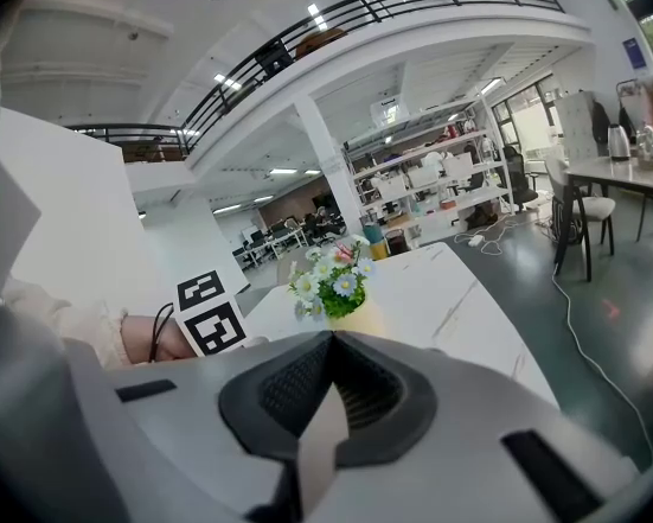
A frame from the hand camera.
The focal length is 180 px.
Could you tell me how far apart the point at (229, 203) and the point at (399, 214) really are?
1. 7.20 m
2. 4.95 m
2.

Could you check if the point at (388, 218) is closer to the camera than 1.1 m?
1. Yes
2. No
2.

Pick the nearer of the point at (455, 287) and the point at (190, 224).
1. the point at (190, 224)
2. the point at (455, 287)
2.

